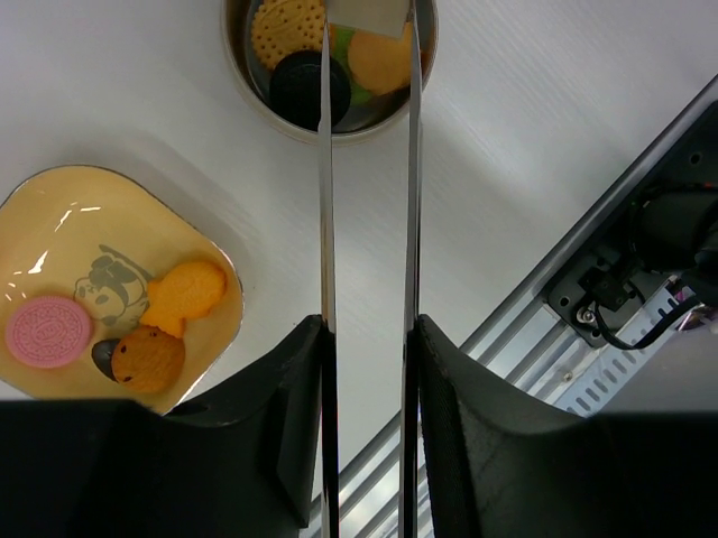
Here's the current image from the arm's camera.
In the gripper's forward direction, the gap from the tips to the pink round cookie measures 62 mm.
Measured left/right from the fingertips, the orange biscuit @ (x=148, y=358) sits 141 mm to the left.
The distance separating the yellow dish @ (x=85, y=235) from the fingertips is 220 mm.
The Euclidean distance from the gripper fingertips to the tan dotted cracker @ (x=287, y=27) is 189 mm.
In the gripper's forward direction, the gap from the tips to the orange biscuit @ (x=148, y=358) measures 54 mm.
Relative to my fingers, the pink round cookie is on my left.
